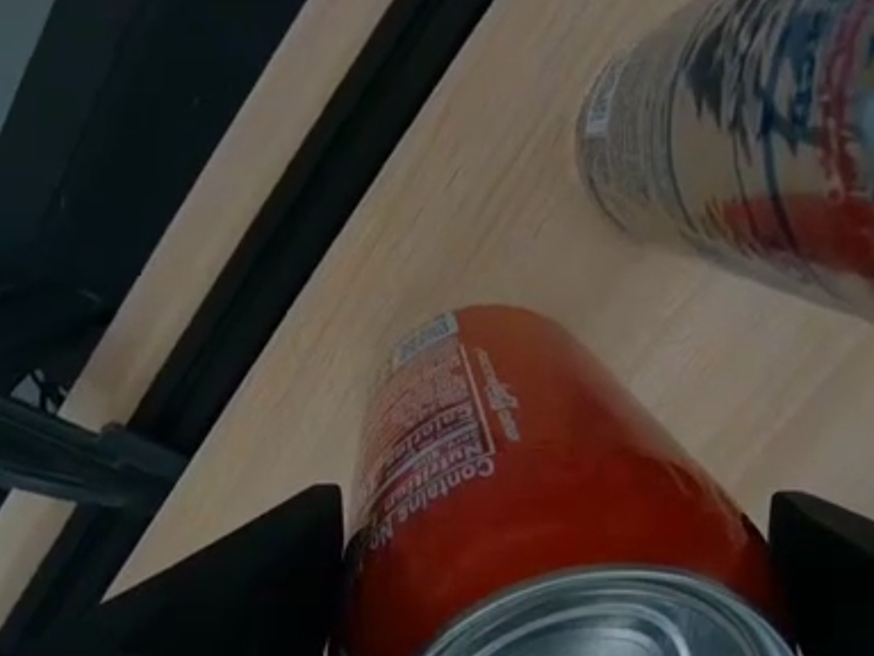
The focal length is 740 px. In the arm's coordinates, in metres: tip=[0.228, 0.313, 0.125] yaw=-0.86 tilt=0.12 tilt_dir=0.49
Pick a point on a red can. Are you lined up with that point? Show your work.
Red can: at (529, 486)
Spot straight below the gripper: (578, 529)
Gap right in the picture ≈ -0.008 m
Gap up in the picture ≈ 0.015 m
Picture right, in the arm's axes = (cos(yaw), sin(yaw)) = (cos(-0.86), sin(-0.86)) = (0.652, -0.758)
Picture up, in the arm's axes = (-sin(yaw), cos(yaw)) = (0.758, 0.652)
Move = gap right × picture right + gap up × picture up = -0.008 × (0.652, -0.758) + 0.015 × (0.758, 0.652) = (0.006, 0.016) m
New position = tip + move = (0.228, 0.313) + (0.006, 0.016) = (0.234, 0.329) m
Length of the move = √(0.006² + 0.016²) = 0.017 m
Lined up (within 0.02 m)? 0.017 < 0.02, so yes
